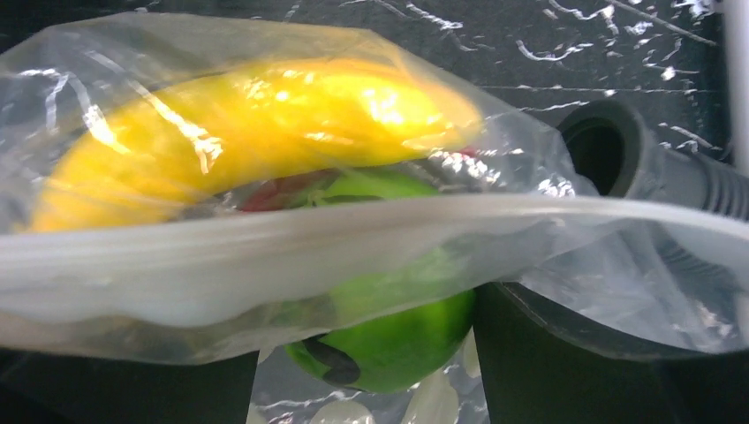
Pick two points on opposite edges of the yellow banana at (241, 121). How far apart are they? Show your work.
Physical size ≈ 3.2 cm
Opposite edges: (229, 70), (256, 180)
Size in pixels = √((256 − 229)² + (180 − 70)²) = 113 px
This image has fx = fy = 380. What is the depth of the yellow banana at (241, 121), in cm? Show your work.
Distance from the camera = focal length × physical size / size in pixels = 380 × 3.2 / 113 = 10.8 cm
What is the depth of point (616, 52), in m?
0.196
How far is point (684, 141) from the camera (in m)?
0.211
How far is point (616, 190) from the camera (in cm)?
12.2
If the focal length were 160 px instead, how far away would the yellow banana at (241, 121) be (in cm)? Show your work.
Distance from the camera = focal length × physical size / size in pixels = 160 × 3.2 / 113 = 4.5 cm
